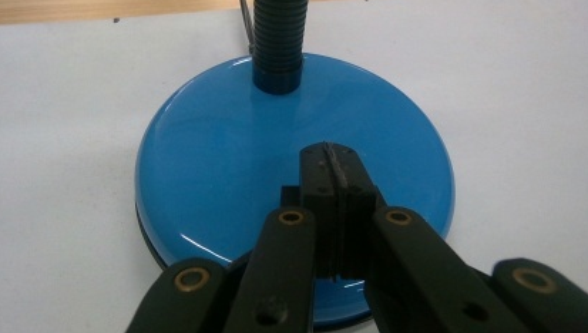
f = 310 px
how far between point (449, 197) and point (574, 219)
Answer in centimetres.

7.6

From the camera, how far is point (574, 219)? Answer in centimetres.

14.7

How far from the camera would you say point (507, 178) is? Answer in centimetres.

15.9

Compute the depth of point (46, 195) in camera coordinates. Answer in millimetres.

134

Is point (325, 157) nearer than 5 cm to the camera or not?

no

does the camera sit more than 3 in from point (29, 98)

yes

